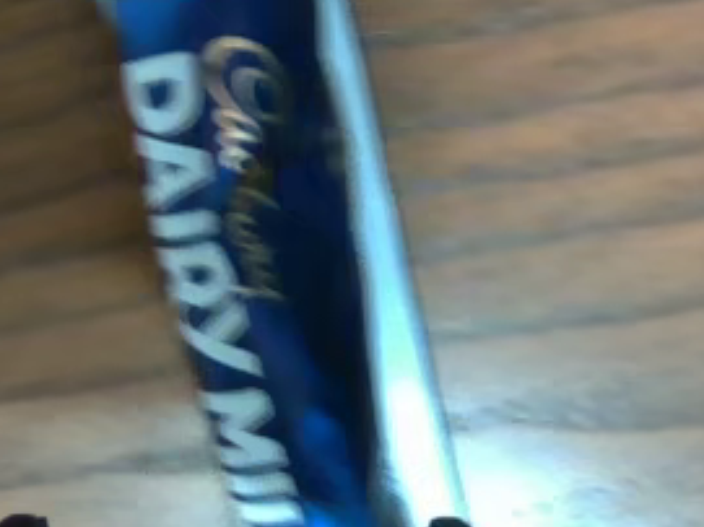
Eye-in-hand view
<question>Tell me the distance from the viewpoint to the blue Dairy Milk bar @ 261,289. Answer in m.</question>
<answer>Approx. 0.102 m.</answer>
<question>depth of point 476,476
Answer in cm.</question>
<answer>Approx. 14.1 cm.</answer>
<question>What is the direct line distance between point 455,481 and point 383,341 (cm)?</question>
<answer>Approx. 3.3 cm.</answer>
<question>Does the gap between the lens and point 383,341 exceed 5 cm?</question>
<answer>Yes.</answer>
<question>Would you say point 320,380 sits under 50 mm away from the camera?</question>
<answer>No.</answer>
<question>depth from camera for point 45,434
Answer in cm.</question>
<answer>Approx. 13.0 cm.</answer>
